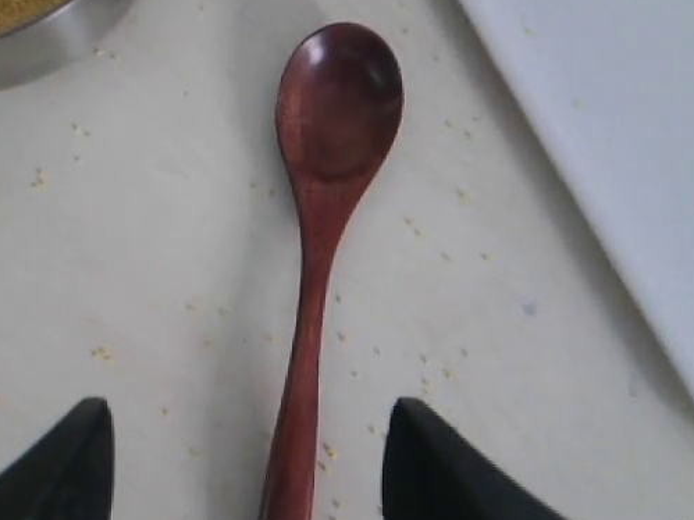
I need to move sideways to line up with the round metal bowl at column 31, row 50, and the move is 5.4 cm left.
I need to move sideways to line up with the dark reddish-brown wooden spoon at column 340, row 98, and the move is 3.0 cm right.
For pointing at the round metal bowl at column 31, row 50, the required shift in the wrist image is up.
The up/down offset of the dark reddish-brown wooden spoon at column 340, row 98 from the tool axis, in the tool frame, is 4.5 cm up.
